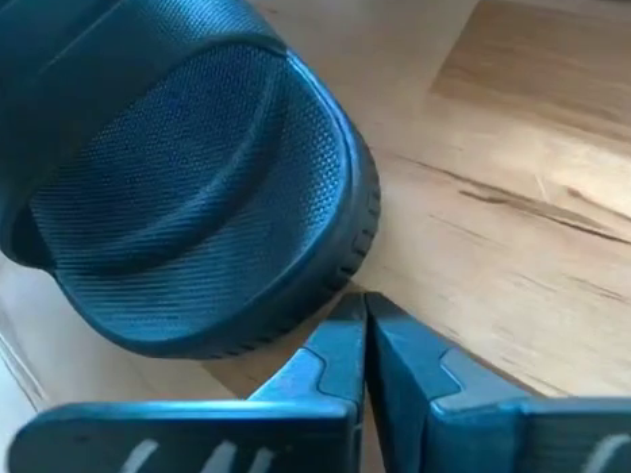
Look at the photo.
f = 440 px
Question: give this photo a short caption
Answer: gripper next to a slide sandal

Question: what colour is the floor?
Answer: it's a light tan wood colour with darker brown streaks.

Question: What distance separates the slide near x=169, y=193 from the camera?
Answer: 4 inches

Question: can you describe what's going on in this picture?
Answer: a dark slide sandal with a textured footbed is lying on a wood-look floor with streaky grain. the tips of a dark gripper are at the bottom of the view, close to the sandal's edge.

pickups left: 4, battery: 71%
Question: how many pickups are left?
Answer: 4 pickups

